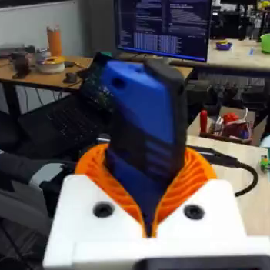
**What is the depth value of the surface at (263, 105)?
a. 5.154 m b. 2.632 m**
b. 2.632 m

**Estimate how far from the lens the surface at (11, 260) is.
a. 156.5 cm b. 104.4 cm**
a. 156.5 cm

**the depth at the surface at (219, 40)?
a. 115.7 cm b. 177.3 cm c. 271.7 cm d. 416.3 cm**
c. 271.7 cm

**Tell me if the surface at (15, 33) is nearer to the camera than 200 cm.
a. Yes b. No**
b. No

